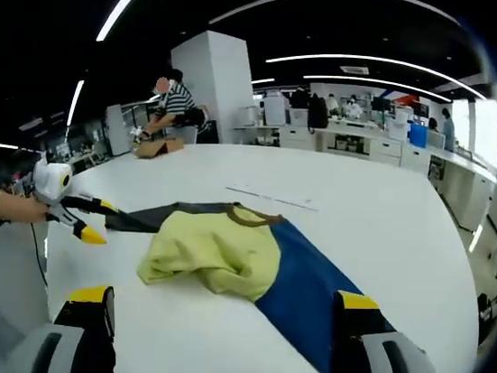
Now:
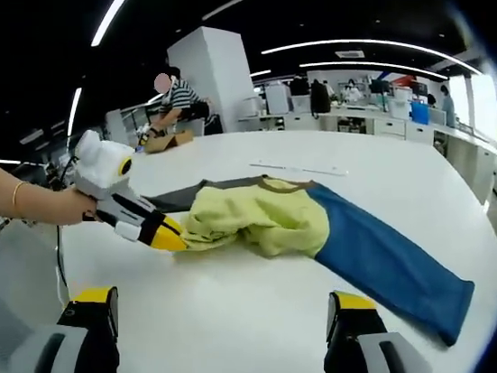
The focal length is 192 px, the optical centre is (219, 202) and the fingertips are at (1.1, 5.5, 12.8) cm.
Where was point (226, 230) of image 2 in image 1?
[179, 265]
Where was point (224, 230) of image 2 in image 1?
[177, 264]
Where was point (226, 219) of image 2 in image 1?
[181, 254]
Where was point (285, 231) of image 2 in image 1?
[229, 275]
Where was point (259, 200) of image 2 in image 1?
[216, 235]
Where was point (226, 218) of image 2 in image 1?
[181, 252]
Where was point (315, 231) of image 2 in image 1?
[257, 279]
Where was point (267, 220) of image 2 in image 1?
[216, 261]
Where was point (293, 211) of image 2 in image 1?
[242, 254]
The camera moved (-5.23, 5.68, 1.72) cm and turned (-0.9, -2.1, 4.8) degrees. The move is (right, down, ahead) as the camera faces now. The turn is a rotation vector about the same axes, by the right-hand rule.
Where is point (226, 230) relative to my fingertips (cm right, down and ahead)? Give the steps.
Same point in image 1: (179, 265)
Lens distortion: too large to triangulate
Depth ≈ 25.0 cm
Right of the camera ≈ 1.0 cm
Down from the camera ≈ 3.8 cm
Offset = (right, down, depth) − fingertips = (1.0, 3.8, 25.0) − (1.1, 5.5, 12.8) = (-0.1, -1.7, 12.2) cm
Between the fingers? no
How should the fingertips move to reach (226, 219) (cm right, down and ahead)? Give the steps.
Same point in image 1: (181, 254)
Lens distortion: too large to triangulate
Depth ≈ 24.8 cm
Right of the camera = (x − centre x) × depth / focal length = (226 − 219) × 24.8 / 192 = 0.9 cm
Down from the camera = (y − centre y) × depth / focal length = (219 − 202) × 24.8 / 192 = 2.2 cm
Offset = (right, down, depth) − fingertips = (0.9, 2.2, 24.8) − (1.1, 5.5, 12.8) = (-0.2, -3.3, 12.0) cm
Between the fingers? no
